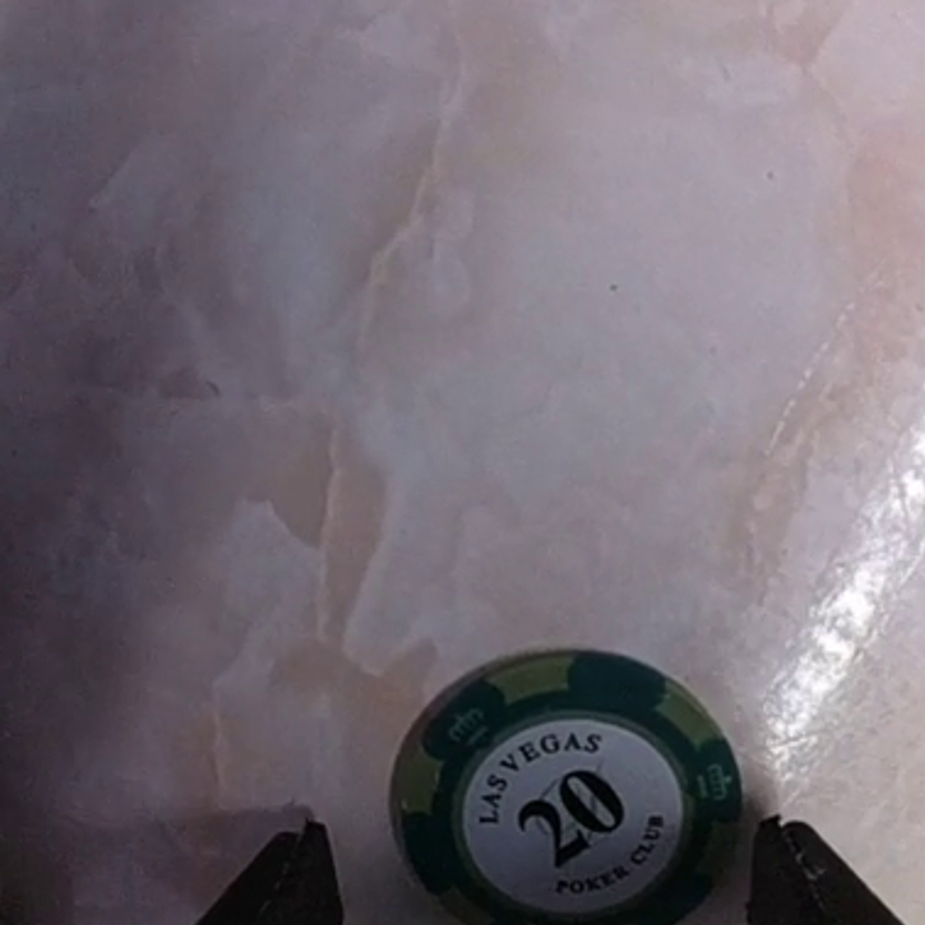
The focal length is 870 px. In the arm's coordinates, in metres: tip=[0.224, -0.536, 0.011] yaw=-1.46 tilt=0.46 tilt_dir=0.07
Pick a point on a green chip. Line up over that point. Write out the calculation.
Green chip: pixel (564, 784)
Spot straight below the gripper: (541, 866)
Gap right in the image ~ 0.002 m
Gap up in the image ~ 0.012 m
Image right, in the arm's axes = (cos(yaw), sin(yaw)) = (cos(-1.46), sin(-1.46)) = (0.111, -0.994)
Image up, in the arm's axes = (-sin(yaw), cos(yaw)) = (0.994, 0.111)
Move = gap right * image right + gap up * image up = 0.002 * (0.111, -0.994) + 0.012 * (0.994, 0.111) = (0.012, -0.001) m
Target = tip + move = (0.224, -0.536) + (0.012, -0.001) = (0.236, -0.537) m
Distance to move = sqrt(0.012**2 + (-0.001)**2) = 0.012 m
Already lined up (within 0.02 m)? 0.012 < 0.02, so yes
